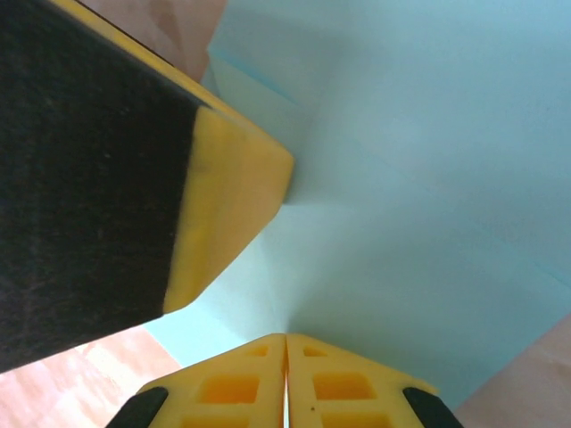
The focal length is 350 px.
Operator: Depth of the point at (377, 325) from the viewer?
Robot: Approx. 3.3 in.
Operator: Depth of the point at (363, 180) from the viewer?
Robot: Approx. 3.1 in.
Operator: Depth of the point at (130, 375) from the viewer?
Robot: Approx. 5.3 in.
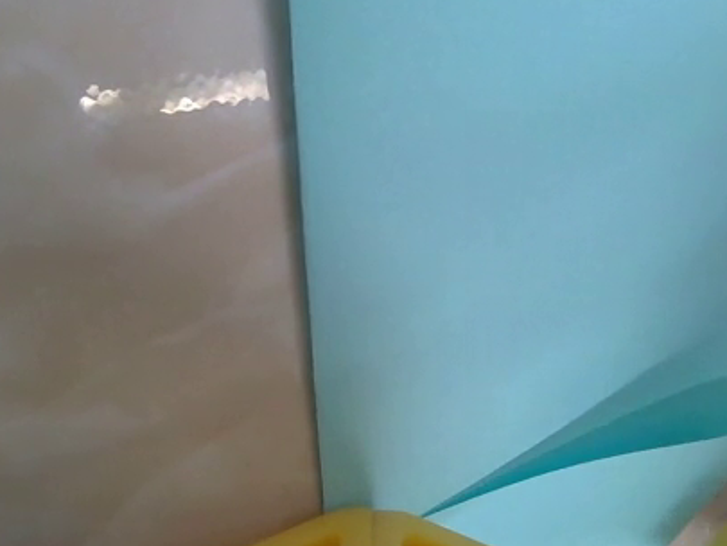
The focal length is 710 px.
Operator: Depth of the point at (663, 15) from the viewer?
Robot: Approx. 3.9 in.
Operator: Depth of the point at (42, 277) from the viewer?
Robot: Approx. 2.6 in.
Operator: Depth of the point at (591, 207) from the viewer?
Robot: Approx. 4.0 in.
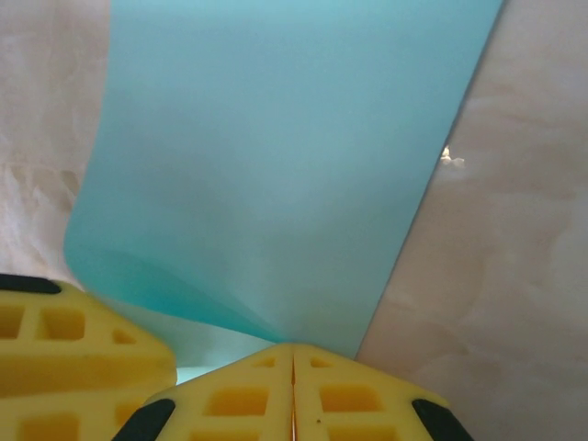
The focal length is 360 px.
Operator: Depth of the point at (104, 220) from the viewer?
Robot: Approx. 4.7 in.
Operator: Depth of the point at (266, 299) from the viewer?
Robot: Approx. 3.7 in.
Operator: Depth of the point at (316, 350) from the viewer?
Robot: Approx. 3.3 in.
